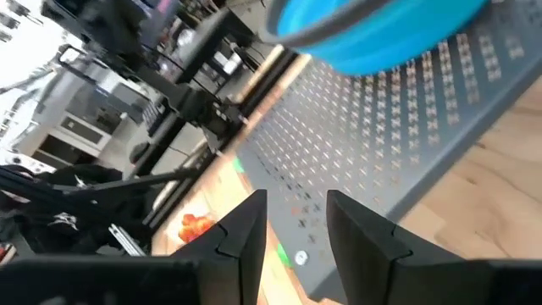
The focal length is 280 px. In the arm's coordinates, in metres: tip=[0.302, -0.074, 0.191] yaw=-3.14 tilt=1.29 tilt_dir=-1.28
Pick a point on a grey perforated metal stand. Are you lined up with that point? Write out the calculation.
Grey perforated metal stand: at (366, 135)
Spot straight below the gripper: (385, 260)
Gap right in the picture ≈ 0.014 m (measured in the arm's xy plane; from this camera angle, the point appears left of the landing spot)
Gap up in the picture ≈ 0.089 m
Picture right, in the arm's axes = (cos(yaw), sin(yaw)) = (cos(-3.14), sin(-3.14)) = (-1.000, -0.002)
Picture up, in the arm's axes = (-sin(yaw), cos(yaw)) = (0.002, -1.000)
Move = gap right × picture right + gap up × picture up = 0.014 × (-1.000, -0.002) + 0.089 × (0.002, -1.000) = (-0.014, -0.089) m
New position = tip + move = (0.302, -0.074) + (-0.014, -0.089) = (0.288, -0.163) m
Length of the move = √((-0.014)² + (-0.089)²) = 0.090 m
Lined up (within 0.02 m)? 0.090 ≥ 0.02, so no
